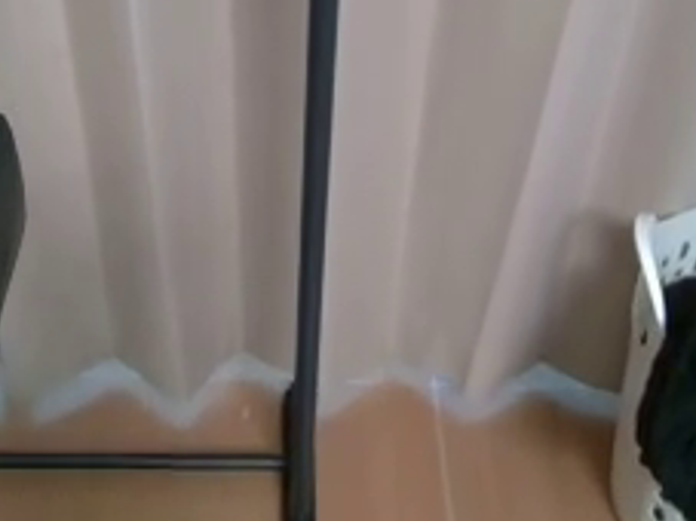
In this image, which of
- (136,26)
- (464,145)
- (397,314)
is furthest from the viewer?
(397,314)

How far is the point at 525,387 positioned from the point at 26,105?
0.73m

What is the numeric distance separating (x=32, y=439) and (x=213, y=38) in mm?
569

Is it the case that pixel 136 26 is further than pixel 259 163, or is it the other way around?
pixel 259 163

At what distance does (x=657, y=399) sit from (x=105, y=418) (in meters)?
0.69

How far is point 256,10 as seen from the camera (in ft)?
3.20

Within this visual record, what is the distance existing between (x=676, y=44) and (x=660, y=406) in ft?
1.17

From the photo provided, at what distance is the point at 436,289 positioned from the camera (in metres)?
1.23

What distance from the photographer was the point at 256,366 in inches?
51.94

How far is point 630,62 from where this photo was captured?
1.02m

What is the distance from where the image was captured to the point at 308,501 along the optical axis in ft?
3.65

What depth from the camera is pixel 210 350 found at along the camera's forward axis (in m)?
1.26

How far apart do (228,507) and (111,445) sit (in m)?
0.17

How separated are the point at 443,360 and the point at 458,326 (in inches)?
2.71

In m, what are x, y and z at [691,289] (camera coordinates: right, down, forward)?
(0.317, 0.026, 0.935)

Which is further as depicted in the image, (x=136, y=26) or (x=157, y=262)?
(x=157, y=262)

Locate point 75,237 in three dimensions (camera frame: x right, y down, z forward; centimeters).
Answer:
(-31.1, -2.7, 113.4)

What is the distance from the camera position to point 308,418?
39.86 inches

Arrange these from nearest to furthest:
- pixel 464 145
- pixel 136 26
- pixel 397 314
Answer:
1. pixel 136 26
2. pixel 464 145
3. pixel 397 314

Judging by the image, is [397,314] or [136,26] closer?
[136,26]

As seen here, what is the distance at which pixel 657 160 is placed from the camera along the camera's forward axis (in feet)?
3.54

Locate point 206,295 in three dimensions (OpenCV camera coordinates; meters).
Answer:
(-0.167, 0.041, 1.195)

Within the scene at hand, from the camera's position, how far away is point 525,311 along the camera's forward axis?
1.24 meters
